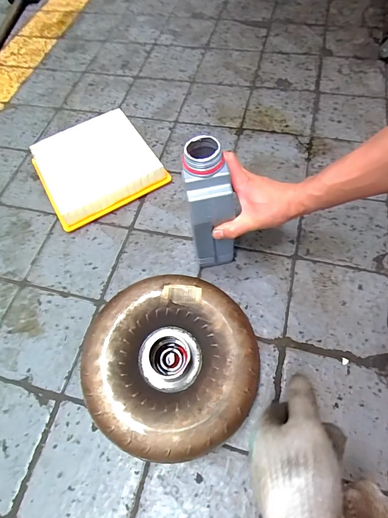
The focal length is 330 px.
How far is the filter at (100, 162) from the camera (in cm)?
68.2
